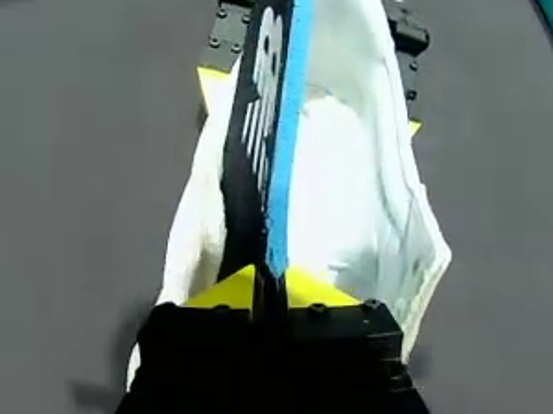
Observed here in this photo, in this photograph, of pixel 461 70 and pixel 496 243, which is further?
pixel 461 70

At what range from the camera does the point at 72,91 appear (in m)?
0.233

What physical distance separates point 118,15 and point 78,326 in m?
0.225

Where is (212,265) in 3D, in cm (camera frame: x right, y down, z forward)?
(-2.2, 2.2, 13.9)

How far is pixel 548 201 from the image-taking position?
0.238m

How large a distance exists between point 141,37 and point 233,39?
0.101m

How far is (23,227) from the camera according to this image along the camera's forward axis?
201mm

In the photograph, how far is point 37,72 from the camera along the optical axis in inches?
9.24

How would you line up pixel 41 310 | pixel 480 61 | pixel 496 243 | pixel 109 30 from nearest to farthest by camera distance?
pixel 41 310 → pixel 496 243 → pixel 109 30 → pixel 480 61

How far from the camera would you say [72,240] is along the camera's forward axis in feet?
0.667

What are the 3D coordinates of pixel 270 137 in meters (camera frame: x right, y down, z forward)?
(-0.002, -0.019, 0.107)

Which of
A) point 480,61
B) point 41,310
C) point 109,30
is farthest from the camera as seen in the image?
point 480,61

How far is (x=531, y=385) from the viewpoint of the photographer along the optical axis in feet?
0.640

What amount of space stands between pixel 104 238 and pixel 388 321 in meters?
0.170

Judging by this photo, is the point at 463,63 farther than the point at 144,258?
Yes

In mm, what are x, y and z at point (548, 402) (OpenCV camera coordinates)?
(177, 143, 191)

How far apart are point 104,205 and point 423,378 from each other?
0.206 m

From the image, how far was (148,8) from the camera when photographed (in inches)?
10.28

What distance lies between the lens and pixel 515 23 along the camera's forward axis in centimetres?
29.8

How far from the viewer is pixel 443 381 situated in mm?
196

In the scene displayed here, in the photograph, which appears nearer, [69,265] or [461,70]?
[69,265]

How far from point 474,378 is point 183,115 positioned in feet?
0.797
